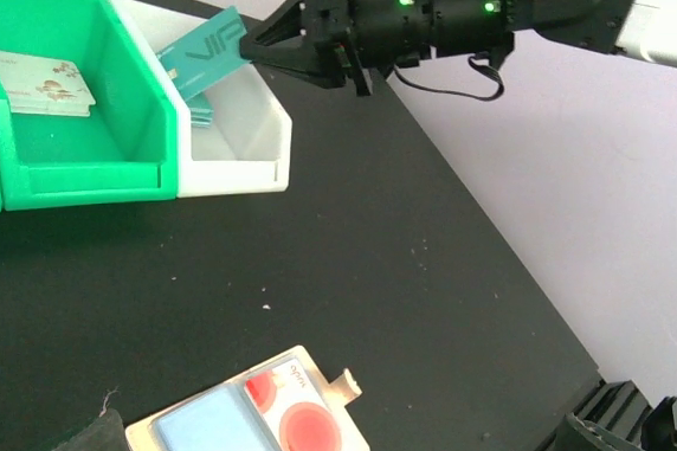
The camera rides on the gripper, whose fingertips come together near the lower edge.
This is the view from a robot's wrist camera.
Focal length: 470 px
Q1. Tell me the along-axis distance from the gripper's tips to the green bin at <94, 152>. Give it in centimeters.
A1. 31.5 cm along the approach axis.

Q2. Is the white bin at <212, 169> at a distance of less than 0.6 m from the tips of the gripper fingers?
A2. yes

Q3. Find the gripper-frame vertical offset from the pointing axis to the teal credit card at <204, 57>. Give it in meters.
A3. It's 0.075 m up in the gripper's frame.

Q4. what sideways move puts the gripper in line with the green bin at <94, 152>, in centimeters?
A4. It's 20.8 cm to the left.

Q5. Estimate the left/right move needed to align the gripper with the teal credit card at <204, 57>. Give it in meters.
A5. Close to 0.121 m to the left.

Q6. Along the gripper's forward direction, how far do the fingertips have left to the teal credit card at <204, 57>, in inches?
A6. About 14.3 in.

